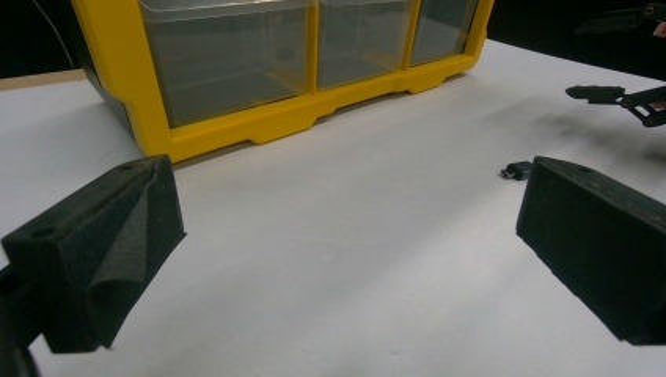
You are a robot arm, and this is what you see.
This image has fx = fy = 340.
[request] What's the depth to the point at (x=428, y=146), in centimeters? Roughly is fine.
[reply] Roughly 28cm
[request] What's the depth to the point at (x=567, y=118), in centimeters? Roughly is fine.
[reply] Roughly 35cm
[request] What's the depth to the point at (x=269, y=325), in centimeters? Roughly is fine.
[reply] Roughly 15cm
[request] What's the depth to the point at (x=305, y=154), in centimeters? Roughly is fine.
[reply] Roughly 26cm
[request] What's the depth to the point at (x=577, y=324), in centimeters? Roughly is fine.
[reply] Roughly 16cm
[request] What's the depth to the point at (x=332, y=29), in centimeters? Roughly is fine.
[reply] Roughly 26cm
